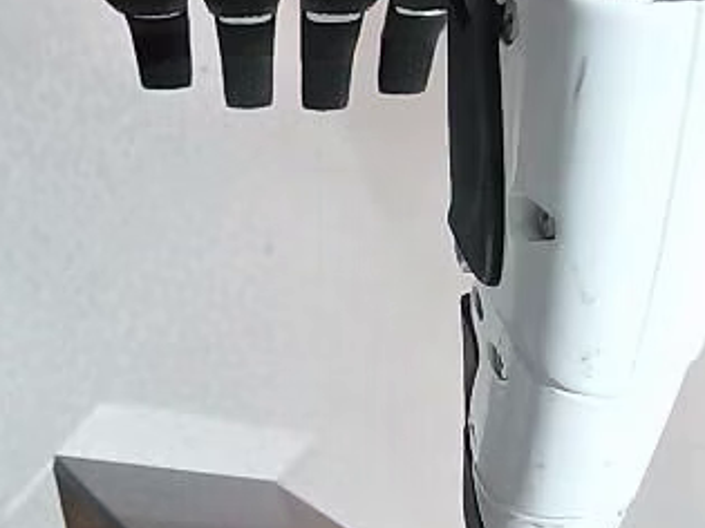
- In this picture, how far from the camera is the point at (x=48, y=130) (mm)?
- It's about 646 mm away.
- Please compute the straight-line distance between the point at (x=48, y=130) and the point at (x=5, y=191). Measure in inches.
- Just about 2.8 in.
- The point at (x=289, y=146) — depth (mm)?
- Its depth is about 855 mm.
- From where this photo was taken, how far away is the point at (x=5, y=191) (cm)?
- It's 61.8 cm away.
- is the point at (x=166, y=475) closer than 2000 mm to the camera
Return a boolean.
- True
